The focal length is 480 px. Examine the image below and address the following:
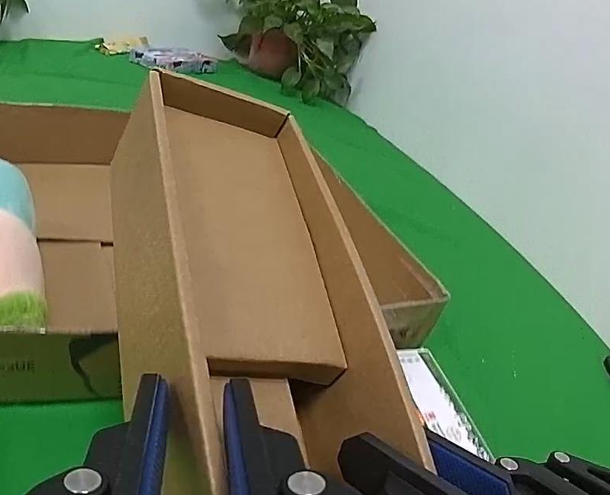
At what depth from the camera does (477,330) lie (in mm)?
587

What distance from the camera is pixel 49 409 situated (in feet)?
0.951

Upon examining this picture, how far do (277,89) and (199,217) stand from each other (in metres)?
1.200

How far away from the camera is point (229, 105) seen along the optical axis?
227mm

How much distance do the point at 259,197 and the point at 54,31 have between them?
1.424 metres

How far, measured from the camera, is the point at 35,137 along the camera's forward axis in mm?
513

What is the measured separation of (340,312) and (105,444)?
109 mm

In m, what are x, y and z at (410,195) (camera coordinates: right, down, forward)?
(0.208, -0.100, 0.916)

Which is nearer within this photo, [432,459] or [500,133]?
[432,459]

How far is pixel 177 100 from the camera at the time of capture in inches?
8.51

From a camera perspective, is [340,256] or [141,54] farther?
[141,54]

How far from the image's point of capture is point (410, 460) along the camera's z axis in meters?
0.125

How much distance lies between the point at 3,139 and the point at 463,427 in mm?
586

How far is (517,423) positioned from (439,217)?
469mm

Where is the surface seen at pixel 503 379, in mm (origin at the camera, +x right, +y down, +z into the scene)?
(244, 151, 521)

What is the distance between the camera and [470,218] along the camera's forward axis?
916 millimetres

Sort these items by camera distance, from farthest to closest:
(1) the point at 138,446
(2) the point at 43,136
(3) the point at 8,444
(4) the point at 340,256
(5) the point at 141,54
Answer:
(5) the point at 141,54 > (2) the point at 43,136 > (3) the point at 8,444 > (4) the point at 340,256 > (1) the point at 138,446

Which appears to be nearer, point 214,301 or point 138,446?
point 138,446

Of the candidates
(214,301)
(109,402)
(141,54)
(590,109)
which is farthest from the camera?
(141,54)

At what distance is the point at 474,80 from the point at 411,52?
235mm

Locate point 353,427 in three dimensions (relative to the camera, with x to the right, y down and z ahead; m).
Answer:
(0.019, 0.062, 0.159)

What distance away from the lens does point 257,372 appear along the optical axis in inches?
6.17

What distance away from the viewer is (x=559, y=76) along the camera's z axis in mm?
764
